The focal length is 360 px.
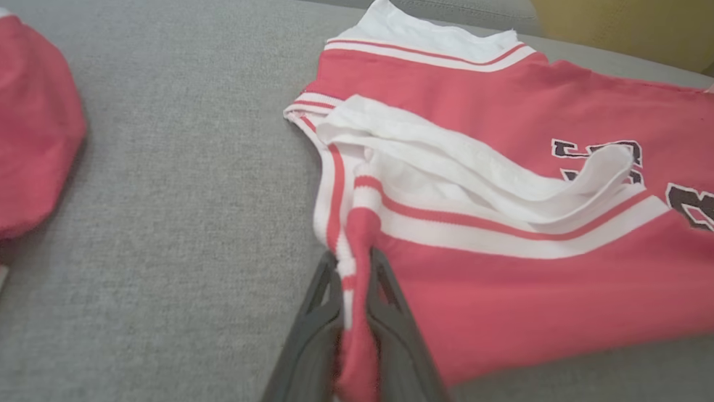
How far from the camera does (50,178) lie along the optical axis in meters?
0.137

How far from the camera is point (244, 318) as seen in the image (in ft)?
0.413

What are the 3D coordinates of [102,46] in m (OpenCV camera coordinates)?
(-0.156, -0.095, 0.217)

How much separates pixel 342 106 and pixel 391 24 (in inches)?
5.54

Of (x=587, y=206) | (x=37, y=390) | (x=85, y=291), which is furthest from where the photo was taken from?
(x=587, y=206)

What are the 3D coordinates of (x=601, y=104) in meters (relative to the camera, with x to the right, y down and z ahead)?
(0.179, -0.071, 0.263)

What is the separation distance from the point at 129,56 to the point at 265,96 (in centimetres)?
8.8

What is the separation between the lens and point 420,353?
0.069 m

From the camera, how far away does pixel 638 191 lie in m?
0.160

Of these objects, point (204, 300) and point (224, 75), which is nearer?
point (204, 300)

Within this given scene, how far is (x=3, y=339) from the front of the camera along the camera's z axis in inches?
4.19

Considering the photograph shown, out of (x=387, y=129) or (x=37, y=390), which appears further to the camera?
(x=387, y=129)

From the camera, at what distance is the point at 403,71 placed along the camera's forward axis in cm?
24.3

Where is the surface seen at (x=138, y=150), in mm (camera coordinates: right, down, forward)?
(-102, -24, 165)

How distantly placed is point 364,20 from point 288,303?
0.243 m

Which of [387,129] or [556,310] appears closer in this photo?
[556,310]

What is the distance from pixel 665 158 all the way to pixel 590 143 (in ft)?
0.204

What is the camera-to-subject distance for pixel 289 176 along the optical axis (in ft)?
0.561

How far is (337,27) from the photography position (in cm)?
29.0

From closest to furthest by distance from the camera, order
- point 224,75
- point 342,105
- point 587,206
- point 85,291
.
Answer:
point 85,291 < point 587,206 < point 342,105 < point 224,75

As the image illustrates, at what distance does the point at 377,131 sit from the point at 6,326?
6.38 inches

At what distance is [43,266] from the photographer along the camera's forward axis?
123 mm

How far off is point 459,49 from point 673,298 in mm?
216
